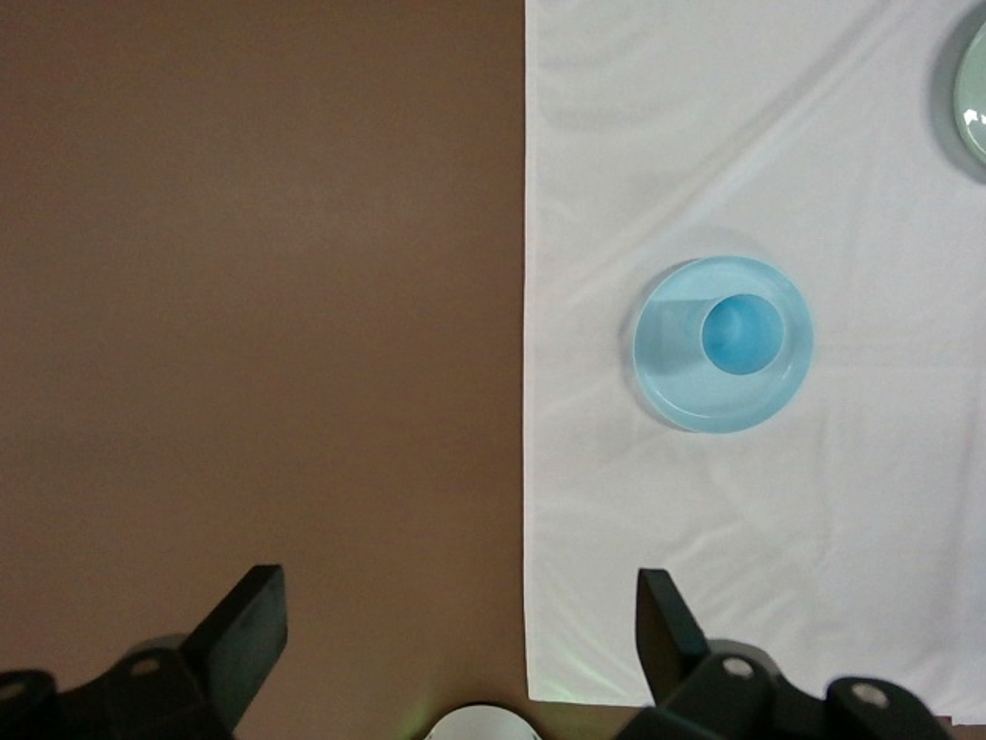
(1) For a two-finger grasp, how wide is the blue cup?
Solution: About 3.0 inches.
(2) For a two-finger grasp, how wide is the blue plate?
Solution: About 7.4 inches.
